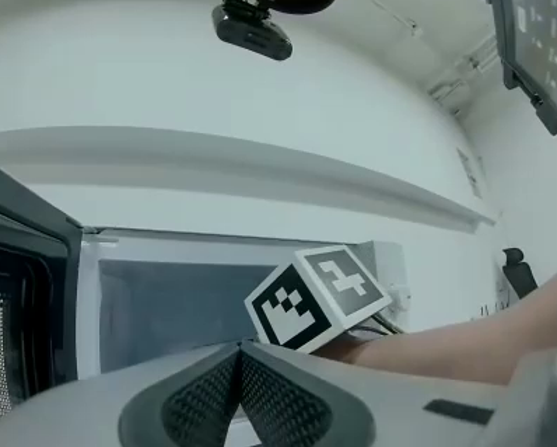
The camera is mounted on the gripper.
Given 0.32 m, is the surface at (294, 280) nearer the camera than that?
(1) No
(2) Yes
(2) Yes
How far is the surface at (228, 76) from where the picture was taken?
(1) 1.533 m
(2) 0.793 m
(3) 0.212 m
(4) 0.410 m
(2) 0.793 m
